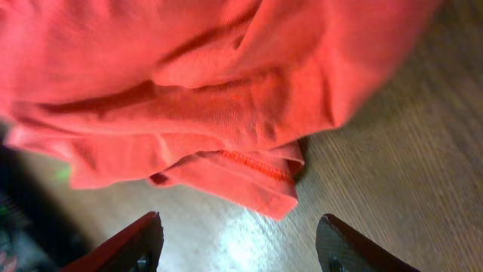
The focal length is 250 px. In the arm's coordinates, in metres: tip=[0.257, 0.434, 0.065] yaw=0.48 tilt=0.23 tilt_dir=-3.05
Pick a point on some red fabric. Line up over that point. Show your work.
Red fabric: at (148, 84)
Going straight down, the gripper lands at: (259, 162)
Error right in the picture ≈ -0.068 m
Error up in the picture ≈ 0.045 m
Picture right, in the arm's axes = (cos(yaw), sin(yaw)) = (cos(0.48), sin(0.48)) = (0.887, 0.462)
Picture up, in the arm's axes = (-sin(yaw), cos(yaw)) = (-0.462, 0.887)
Move = error right * picture right + error up * picture up = -0.068 * (0.887, 0.462) + 0.045 * (-0.462, 0.887) = (-0.081, 0.008) m
New position = tip + move = (0.257, 0.434) + (-0.081, 0.008) = (0.176, 0.442) m
Length of the move = sqrt((-0.081)^2 + 0.008^2) = 0.081 m
Lined up already (within 0.02 m)? 0.081 >= 0.02, so no
